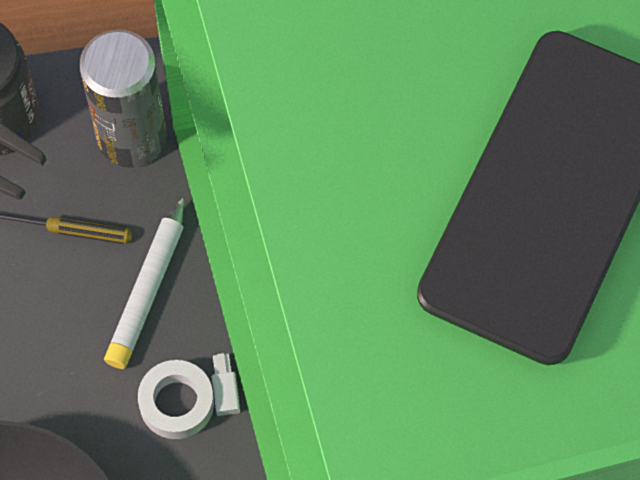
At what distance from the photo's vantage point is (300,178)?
983 mm

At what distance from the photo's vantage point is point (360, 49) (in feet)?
3.304

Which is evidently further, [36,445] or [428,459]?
[36,445]

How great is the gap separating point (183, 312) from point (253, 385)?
0.260 ft

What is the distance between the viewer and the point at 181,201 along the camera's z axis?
5.244 feet

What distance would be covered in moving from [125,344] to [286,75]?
0.584 m

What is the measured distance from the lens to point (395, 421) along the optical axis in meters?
0.941

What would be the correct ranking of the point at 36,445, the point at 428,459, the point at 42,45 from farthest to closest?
the point at 42,45 → the point at 36,445 → the point at 428,459

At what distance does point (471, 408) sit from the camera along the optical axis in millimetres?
944

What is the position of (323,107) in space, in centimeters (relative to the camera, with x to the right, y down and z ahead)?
(0.2, -6.2, 99.6)

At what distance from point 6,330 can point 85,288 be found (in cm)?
6.6

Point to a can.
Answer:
(124, 97)

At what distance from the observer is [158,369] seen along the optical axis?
1.542m

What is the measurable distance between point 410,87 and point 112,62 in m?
0.540

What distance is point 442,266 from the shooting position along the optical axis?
0.959 metres

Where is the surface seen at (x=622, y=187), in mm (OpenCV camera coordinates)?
(138, -24, 973)

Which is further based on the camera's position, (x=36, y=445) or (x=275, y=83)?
(x=36, y=445)

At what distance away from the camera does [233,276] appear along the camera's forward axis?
1.579 meters

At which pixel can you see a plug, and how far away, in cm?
(224, 386), 154.5 cm
